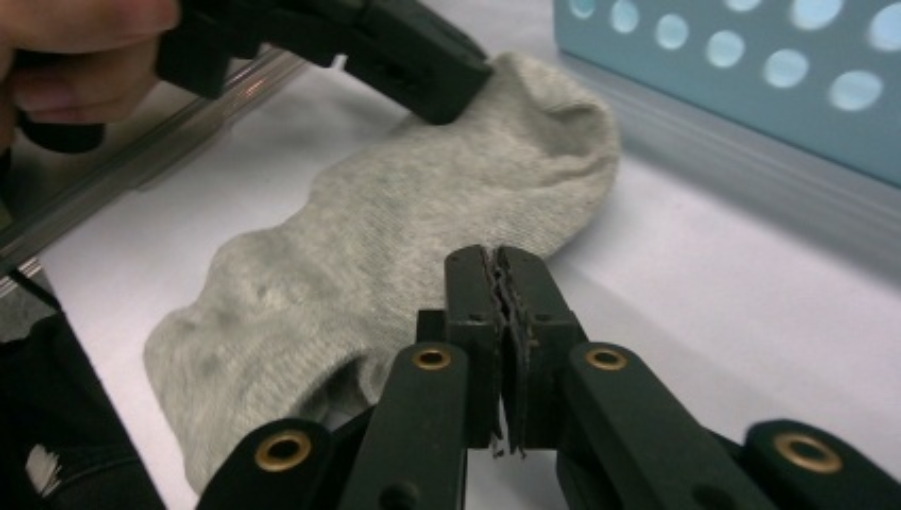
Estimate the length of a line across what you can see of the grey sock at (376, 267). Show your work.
Physical span ≈ 11.6 cm
Edge pixels: (169, 419), (601, 102)
Span in pixels = √((601 − 169)² + (419 − 102)²) = 536 px
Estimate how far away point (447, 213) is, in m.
0.114
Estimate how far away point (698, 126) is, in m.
0.134
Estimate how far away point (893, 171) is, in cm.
10.9
